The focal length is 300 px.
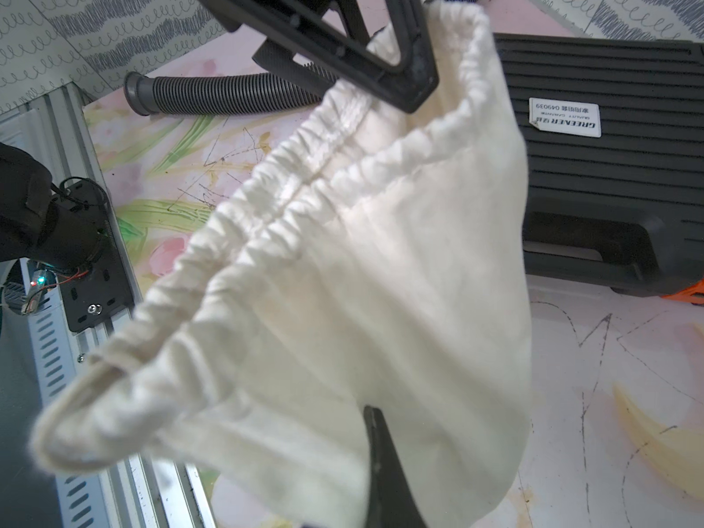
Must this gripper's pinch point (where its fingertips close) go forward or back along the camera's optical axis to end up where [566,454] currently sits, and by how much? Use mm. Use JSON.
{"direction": "forward", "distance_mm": 180}

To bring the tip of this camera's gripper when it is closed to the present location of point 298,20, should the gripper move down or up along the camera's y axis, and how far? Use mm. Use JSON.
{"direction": "up", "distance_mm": 116}

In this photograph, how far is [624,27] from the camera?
0.41 meters

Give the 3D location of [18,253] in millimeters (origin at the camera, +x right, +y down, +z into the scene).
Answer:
(-336, -10, 306)

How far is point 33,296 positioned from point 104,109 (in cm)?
29.1

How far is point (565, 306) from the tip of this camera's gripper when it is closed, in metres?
0.32

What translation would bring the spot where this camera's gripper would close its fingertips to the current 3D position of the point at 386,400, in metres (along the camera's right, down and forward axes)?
(0.010, -0.002, 0.012)

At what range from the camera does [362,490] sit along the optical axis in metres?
0.07

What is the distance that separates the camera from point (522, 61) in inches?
12.96

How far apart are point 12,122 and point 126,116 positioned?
0.627 feet

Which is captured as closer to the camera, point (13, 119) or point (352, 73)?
point (352, 73)

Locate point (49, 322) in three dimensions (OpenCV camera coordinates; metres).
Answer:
(-0.362, 0.065, 0.365)

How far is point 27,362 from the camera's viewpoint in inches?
13.86

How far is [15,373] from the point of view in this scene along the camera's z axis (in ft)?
1.14

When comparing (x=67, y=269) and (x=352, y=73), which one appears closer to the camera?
(x=352, y=73)

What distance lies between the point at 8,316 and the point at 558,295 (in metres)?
0.65

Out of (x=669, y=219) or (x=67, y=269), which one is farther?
(x=67, y=269)

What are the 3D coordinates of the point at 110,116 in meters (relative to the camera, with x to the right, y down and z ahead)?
(-0.381, -0.217, 0.471)

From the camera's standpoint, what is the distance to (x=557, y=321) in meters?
0.31

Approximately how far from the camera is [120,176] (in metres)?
0.43

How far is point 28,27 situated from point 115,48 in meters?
0.10

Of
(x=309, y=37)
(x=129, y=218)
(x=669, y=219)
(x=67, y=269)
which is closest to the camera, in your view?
(x=309, y=37)

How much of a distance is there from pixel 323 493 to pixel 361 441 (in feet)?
0.05

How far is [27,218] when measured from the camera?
0.949ft

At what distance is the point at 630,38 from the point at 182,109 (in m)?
0.66

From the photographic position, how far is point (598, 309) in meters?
0.31

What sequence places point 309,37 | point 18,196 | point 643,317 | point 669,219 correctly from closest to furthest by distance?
point 309,37 < point 669,219 < point 18,196 < point 643,317
